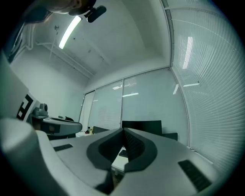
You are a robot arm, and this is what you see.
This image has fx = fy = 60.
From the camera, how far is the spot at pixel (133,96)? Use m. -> 1.258
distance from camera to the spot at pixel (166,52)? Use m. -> 0.969
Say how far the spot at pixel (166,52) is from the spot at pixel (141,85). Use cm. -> 106.8
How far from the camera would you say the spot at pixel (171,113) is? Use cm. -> 76.7
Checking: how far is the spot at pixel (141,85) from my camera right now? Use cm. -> 123.9
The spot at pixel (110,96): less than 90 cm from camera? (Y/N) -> N
